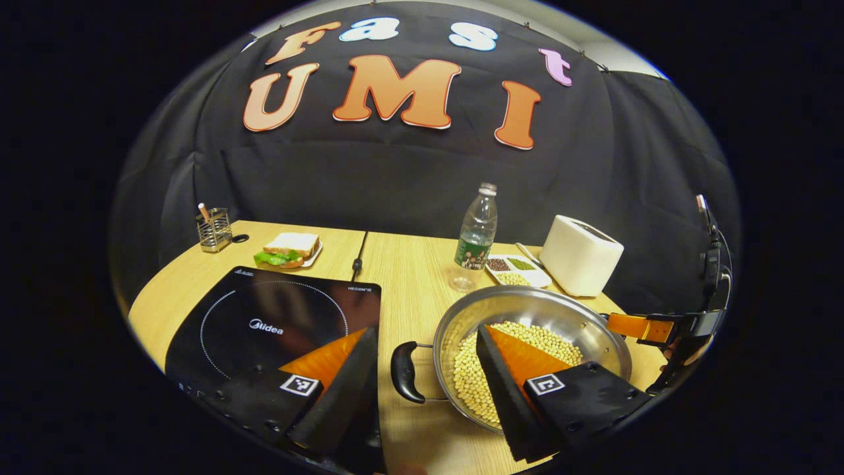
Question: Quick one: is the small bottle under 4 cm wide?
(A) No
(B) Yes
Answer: A

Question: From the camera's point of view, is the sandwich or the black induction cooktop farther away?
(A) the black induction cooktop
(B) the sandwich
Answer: B

